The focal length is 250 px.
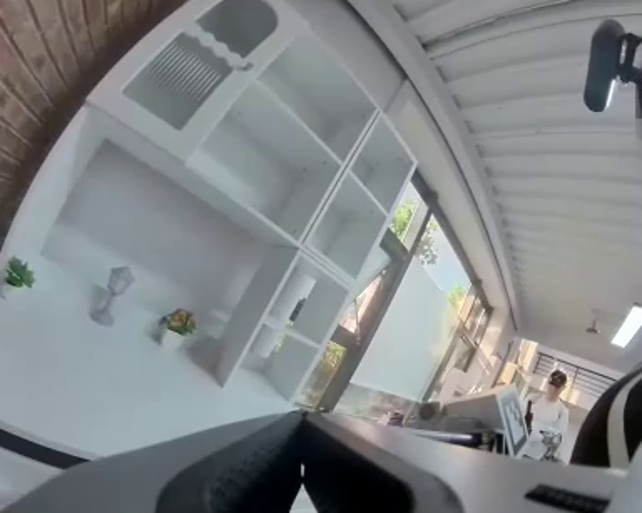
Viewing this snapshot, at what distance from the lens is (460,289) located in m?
3.034

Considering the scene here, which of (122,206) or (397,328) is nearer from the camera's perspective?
(122,206)

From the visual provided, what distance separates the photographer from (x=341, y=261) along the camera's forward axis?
1039 mm

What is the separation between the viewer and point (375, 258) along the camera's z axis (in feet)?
6.511

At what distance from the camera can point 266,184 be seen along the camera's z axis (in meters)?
0.961

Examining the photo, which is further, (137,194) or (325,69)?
(325,69)

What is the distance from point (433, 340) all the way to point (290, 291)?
231.8 cm

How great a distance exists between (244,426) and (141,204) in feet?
2.986

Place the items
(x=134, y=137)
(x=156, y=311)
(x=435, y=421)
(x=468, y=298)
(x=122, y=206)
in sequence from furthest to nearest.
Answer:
(x=468, y=298) > (x=156, y=311) > (x=122, y=206) > (x=134, y=137) > (x=435, y=421)

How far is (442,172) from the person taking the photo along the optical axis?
200.1 cm

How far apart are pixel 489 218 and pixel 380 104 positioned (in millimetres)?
1607

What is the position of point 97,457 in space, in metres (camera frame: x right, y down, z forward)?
(-0.311, 0.273, 0.205)

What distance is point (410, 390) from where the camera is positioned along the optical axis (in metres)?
2.605

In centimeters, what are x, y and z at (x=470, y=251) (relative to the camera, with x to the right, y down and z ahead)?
(175.8, -9.4, 279.2)

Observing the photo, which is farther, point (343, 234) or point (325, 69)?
point (343, 234)

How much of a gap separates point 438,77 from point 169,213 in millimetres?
1849

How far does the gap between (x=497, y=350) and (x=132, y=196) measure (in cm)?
477.3

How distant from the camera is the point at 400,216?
210.0 centimetres

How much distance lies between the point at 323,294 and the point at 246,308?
322 millimetres

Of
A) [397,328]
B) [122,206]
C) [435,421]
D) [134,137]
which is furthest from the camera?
[397,328]

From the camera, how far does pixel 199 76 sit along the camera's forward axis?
0.559 metres

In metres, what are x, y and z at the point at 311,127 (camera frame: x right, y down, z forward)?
(-0.033, -0.557, 1.050)

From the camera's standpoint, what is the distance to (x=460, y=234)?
2.629 metres
